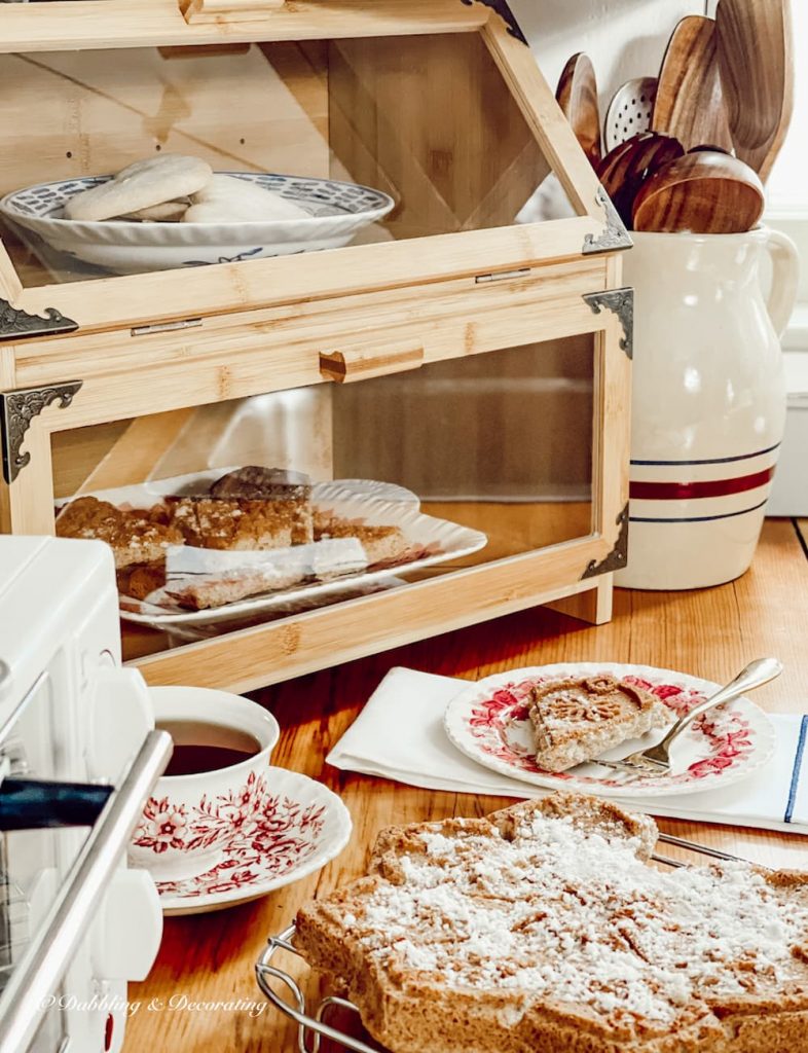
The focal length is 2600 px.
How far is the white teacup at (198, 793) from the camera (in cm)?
129.1
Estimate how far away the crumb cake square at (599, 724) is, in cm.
143.7
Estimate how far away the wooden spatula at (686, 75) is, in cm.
181.2
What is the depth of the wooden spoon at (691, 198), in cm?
165.3
